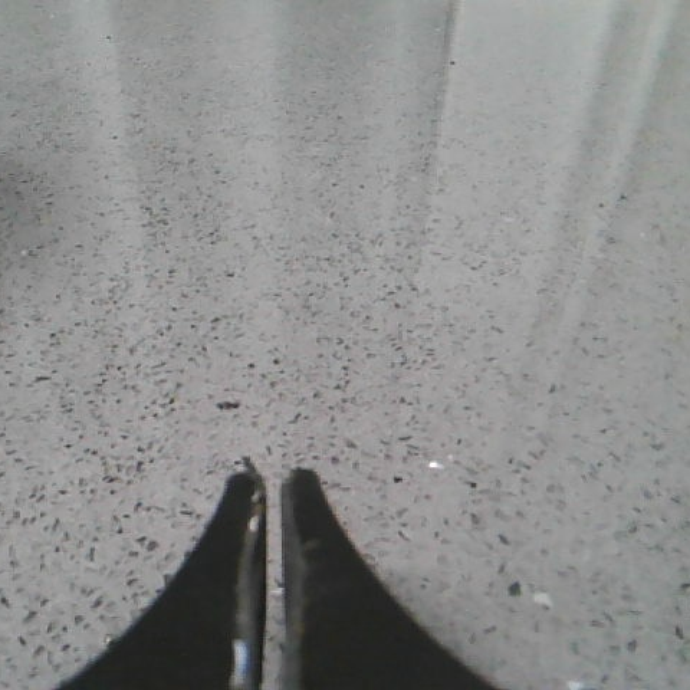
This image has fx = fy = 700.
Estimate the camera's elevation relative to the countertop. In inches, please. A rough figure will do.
The camera is at 5 inches.
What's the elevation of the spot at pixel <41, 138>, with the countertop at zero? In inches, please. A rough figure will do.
It's 0 inches up.
